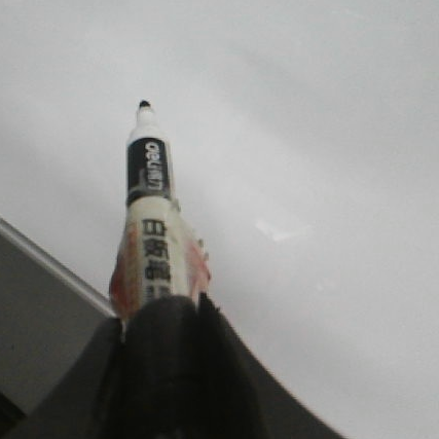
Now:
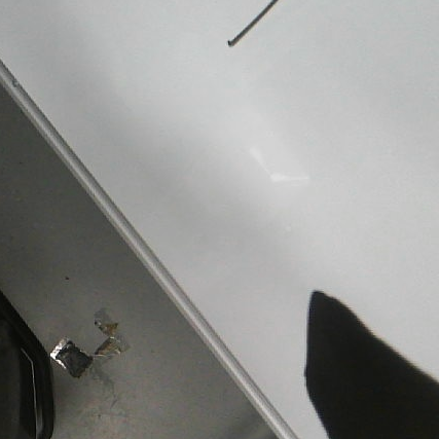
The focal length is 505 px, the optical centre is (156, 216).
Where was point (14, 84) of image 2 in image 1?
out of view
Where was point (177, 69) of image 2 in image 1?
hidden
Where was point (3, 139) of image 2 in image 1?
[16, 277]
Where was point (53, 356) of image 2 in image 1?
out of view
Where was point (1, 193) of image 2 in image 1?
[25, 330]
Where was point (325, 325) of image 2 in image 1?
on the gripper
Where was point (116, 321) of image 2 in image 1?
hidden
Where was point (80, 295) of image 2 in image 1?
hidden
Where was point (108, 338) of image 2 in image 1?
out of view
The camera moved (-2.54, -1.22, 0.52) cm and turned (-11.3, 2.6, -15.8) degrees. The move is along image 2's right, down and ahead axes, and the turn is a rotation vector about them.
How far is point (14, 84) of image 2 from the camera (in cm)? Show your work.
Same point in image 1: out of view, so can't triangulate
Depth ~ 42.5 cm
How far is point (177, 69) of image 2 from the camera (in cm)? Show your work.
Same point in image 1: hidden, so can't triangulate
Depth ~ 32.2 cm
